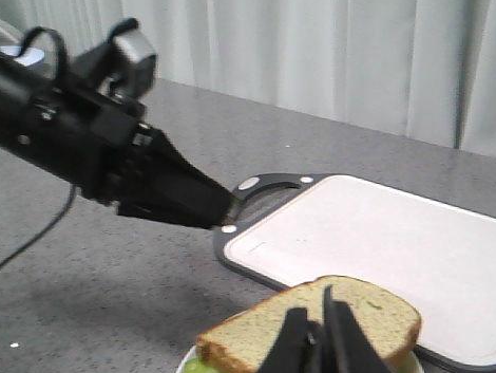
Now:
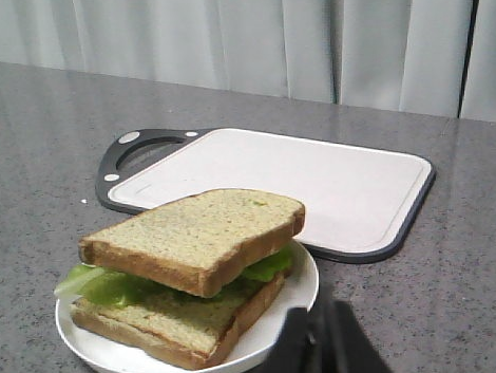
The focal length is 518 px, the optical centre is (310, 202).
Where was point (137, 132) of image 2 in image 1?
[256, 177]
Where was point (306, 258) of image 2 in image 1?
[415, 369]
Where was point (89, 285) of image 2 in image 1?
out of view
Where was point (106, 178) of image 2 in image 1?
[223, 229]
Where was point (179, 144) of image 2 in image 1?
[294, 190]
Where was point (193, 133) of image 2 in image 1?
[308, 179]
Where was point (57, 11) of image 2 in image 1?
[192, 32]
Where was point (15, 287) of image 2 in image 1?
[134, 354]
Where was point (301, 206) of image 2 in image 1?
[417, 318]
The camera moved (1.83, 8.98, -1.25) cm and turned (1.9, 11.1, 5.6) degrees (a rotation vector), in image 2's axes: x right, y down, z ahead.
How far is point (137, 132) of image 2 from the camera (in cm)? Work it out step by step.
In image 1: (256, 177)
Lens distortion: small
Without the rotation = (256, 177) rotated by (-1.9, -11.1, -5.6) degrees = (150, 204)
Disparity in y = 204 - 132 = 72 px
Pixels from centre = 204 - 202 = 2 px
Depth = (focal length * move down - pixels from centre * move ahead) / disparity = (518 * 8.98 - 2 * (-1.25)) / 72 = (4651.64 - (-2.5)) / 72 = 4654.14 / 72 = 64.6 cm
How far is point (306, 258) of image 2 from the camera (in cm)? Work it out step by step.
In image 1: (415, 369)
Lens distortion: small
Without the rotation = (415, 369) rotated by (-1.9, -11.1, -5.6) degrees = (330, 378)
Disparity in y = 378 - 258 = 120 px
Pixels from centre = 378 - 202 = 176 px
Depth = (focal length * move down - pixels from centre * move ahead) / disparity = (518 * 8.98 - 176 * (-1.25)) / 120 = (4651.64 - (-220)) / 120 = 4871.64 / 120 = 40.6 cm
